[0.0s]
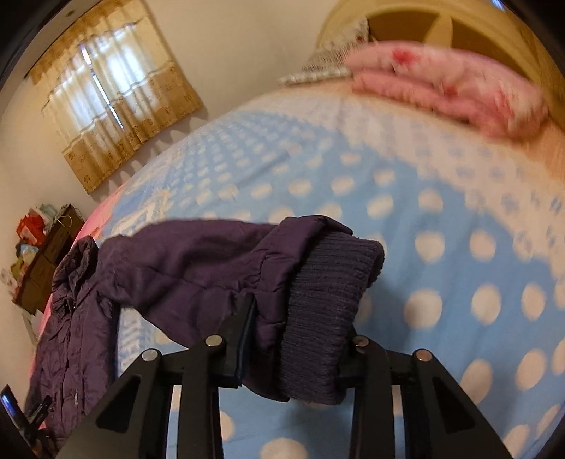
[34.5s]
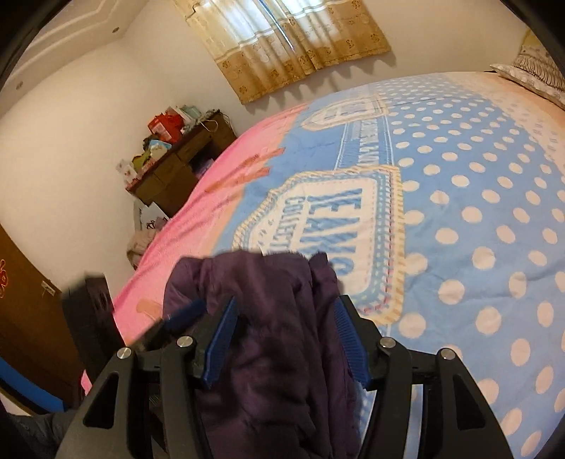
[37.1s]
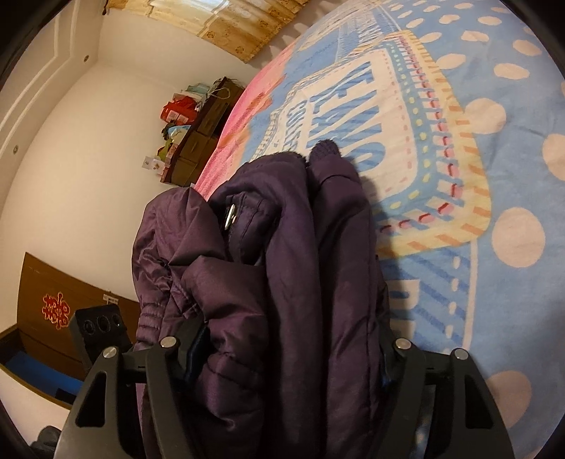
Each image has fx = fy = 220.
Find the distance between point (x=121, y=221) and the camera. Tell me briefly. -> 157.8 centimetres from the camera.
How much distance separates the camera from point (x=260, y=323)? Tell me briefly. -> 8.7 centimetres, roughly.
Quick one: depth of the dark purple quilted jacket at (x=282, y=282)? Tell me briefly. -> Somewhere near 9.9 centimetres.
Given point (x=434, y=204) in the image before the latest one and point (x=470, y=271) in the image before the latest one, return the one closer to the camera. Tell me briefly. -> That's point (x=470, y=271) in the image before the latest one.
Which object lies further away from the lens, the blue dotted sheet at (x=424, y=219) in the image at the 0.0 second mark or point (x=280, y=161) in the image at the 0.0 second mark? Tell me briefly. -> It's point (x=280, y=161) in the image at the 0.0 second mark.
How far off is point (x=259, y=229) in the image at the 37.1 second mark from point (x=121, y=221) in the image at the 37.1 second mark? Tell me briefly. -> It's about 208.4 centimetres.
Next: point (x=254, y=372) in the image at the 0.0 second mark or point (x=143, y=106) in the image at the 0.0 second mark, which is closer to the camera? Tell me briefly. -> Point (x=254, y=372) in the image at the 0.0 second mark is the nearer one.
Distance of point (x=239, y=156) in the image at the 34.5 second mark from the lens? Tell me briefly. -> I'd estimate 75.0 centimetres.
